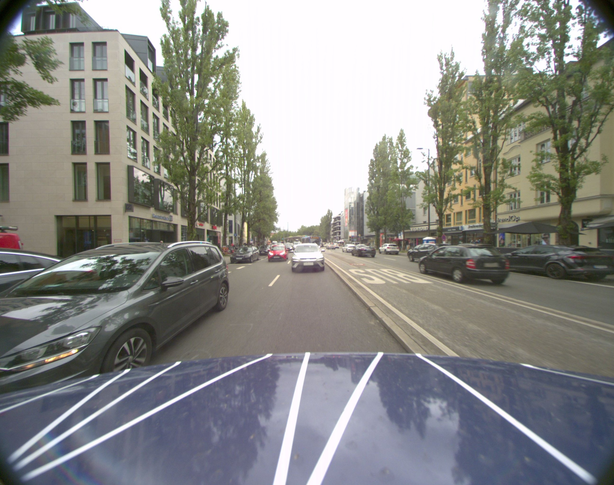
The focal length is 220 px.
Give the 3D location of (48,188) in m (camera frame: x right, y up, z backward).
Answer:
(-21.25, 4.64, -17.66)

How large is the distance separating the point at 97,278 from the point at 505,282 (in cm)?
1000

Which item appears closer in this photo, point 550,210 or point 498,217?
point 550,210

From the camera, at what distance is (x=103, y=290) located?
359 centimetres

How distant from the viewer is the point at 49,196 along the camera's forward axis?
17680 mm

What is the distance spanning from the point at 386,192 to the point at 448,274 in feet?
132

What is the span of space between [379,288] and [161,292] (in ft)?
20.6

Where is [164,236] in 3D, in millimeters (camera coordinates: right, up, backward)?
(-16346, 935, -24555)

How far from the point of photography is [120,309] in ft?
8.09

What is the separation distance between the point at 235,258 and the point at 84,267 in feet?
48.5

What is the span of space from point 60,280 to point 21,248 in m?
8.70

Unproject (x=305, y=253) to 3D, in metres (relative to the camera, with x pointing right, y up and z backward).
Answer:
(-0.15, -0.52, -12.39)

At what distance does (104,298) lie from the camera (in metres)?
2.76

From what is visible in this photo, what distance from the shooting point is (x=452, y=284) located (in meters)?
8.67

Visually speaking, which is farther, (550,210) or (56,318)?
(550,210)

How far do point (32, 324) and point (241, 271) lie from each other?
37.0ft

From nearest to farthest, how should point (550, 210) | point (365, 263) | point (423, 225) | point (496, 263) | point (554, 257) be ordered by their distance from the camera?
point (496, 263)
point (554, 257)
point (365, 263)
point (550, 210)
point (423, 225)

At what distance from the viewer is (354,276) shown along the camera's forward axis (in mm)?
9965

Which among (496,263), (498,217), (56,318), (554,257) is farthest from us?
(498,217)

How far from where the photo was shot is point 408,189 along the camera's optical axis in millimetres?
36959

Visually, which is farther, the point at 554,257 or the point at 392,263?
the point at 392,263

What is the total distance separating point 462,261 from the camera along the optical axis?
813 cm

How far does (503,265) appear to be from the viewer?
260 inches
